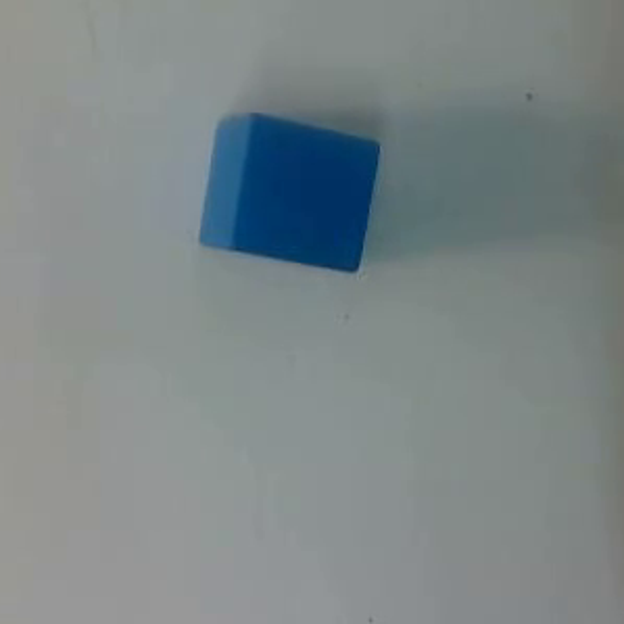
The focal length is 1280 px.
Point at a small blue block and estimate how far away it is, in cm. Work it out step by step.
Pixel: (289, 193)
Opposite edges: (207, 175), (369, 204)
Size in pixels = √((369 - 207)² + (204 - 175)²) = 165 px
Physical size ≈ 3.7 cm
Distance from the camera = focal length · physical size / size in pixels = 1280 · 3.7 / 165 = 28.7 cm
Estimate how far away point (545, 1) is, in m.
0.319
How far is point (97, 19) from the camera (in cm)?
27.9
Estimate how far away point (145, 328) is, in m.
0.286
